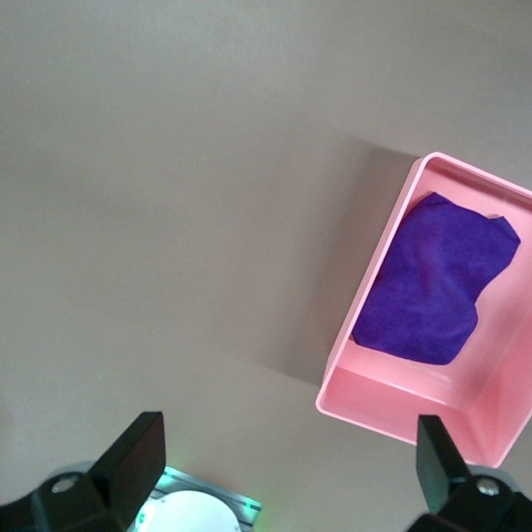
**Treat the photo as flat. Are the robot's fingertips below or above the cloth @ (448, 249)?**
The robot's fingertips appear below the cloth @ (448, 249) in the photo.

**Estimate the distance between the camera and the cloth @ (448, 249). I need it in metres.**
The camera is 0.517m from the cloth.

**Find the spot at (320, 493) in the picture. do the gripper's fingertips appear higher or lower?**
In the picture, the gripper's fingertips appear higher than the spot at (320, 493).

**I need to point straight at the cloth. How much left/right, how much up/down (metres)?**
0.164m to the right and 0.040m up should do it.

